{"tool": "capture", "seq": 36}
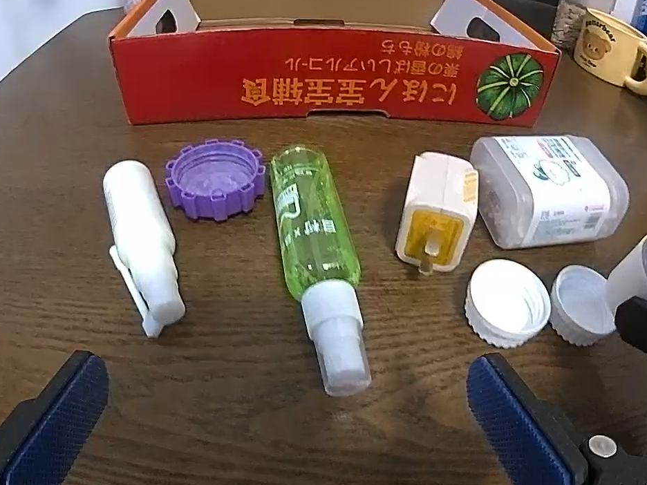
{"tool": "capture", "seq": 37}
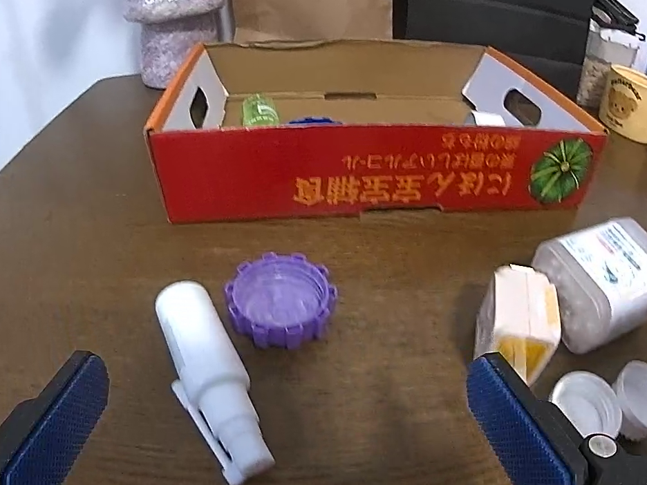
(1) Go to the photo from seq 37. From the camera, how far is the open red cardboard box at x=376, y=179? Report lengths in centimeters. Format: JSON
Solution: {"value_cm": 26.4}
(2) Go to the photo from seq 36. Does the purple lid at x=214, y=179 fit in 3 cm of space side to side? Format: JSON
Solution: {"value": false}
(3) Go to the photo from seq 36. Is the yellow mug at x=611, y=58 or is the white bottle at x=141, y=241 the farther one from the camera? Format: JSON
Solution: {"value": "yellow mug"}
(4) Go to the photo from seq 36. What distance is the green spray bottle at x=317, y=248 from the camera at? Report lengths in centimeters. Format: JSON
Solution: {"value_cm": 17.2}
